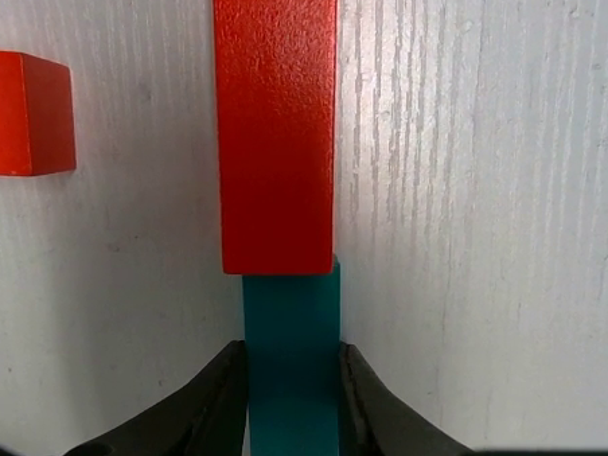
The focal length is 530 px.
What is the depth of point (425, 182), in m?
0.14
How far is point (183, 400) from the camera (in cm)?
10.1
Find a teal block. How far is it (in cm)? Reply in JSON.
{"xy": [291, 310], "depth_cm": 13.7}
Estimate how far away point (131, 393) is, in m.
0.15
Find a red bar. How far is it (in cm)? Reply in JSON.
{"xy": [276, 12], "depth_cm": 10.5}
